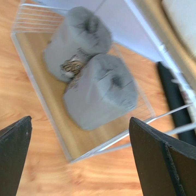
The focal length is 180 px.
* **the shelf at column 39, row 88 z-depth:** 34.9cm
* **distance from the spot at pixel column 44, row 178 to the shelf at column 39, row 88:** 16.9cm
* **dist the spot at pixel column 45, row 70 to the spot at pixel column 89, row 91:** 12.8cm
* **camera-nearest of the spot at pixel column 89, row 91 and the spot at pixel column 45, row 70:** the spot at pixel column 89, row 91
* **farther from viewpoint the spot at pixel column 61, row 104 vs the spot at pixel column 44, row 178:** the spot at pixel column 61, row 104
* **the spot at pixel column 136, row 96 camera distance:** 31.6cm
